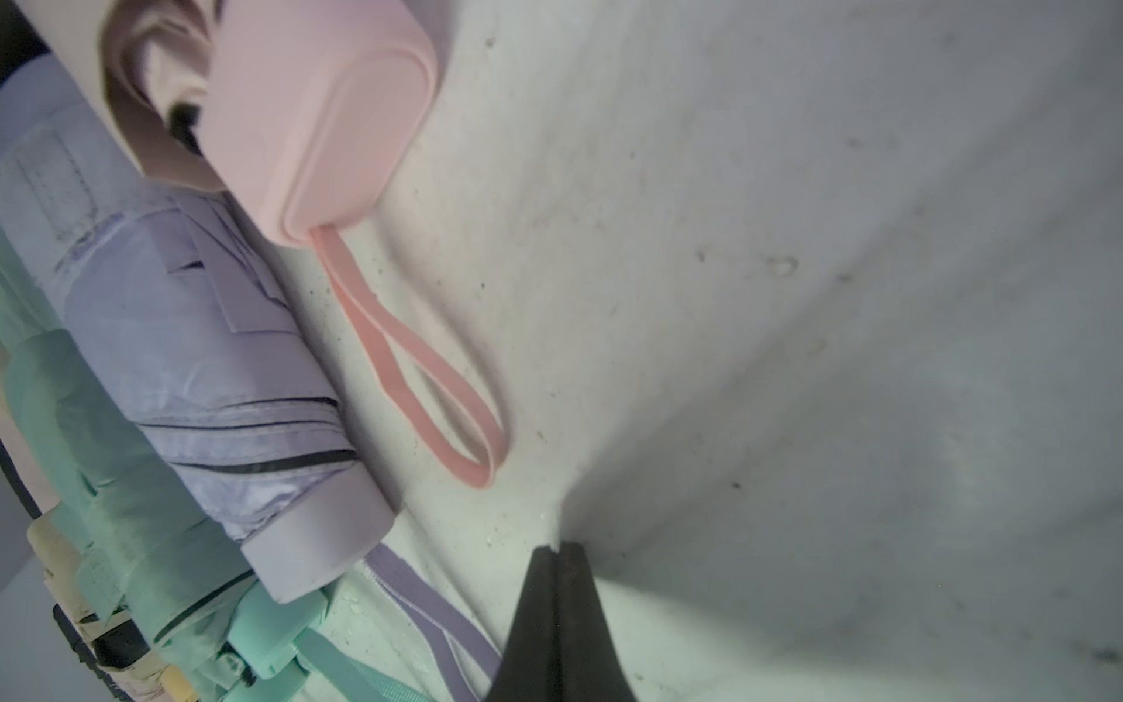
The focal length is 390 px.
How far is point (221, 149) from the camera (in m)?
0.073
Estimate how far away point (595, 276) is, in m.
0.075
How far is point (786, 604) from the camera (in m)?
0.076
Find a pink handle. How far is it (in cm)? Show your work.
Pixel: (376, 325)
Endpoints: (324, 268), (495, 470)
Span in the image = √((495 - 324)² + (470 - 268)²) = 265 px
Physical span ≈ 6.1 cm
Distance = focal length × physical span / span in the image = 390 × 6.1 / 265 = 9.0 cm
